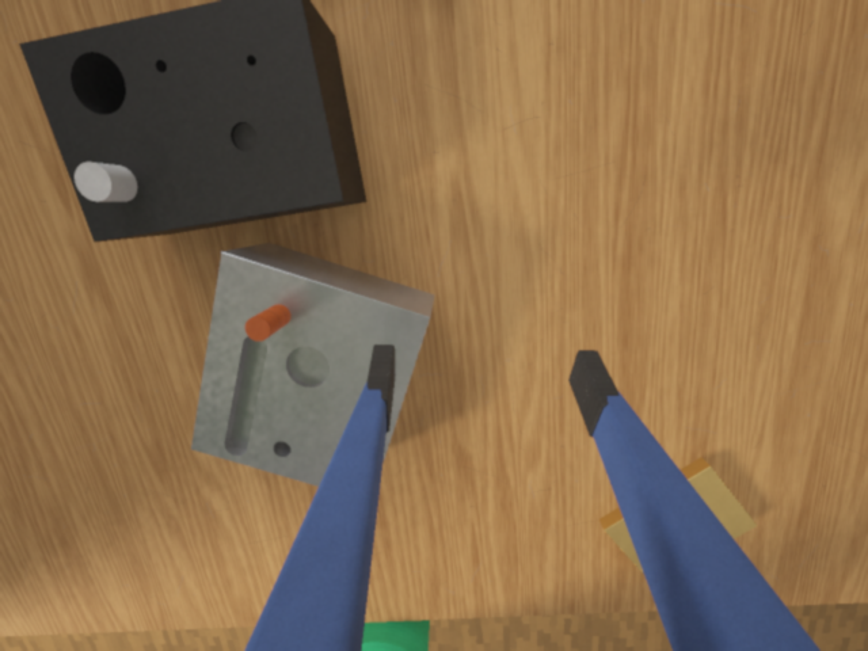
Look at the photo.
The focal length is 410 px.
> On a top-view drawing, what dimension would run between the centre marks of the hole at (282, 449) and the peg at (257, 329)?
9.1 cm.
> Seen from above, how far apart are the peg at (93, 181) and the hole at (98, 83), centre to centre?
4.8 cm.
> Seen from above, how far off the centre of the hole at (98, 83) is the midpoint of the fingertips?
23.3 cm.
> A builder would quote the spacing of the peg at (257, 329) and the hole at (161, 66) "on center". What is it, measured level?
13.7 cm.
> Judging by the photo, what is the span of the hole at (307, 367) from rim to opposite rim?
2.7 cm.
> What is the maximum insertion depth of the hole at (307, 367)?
0.5 cm.
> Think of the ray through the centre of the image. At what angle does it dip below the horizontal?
73 deg.
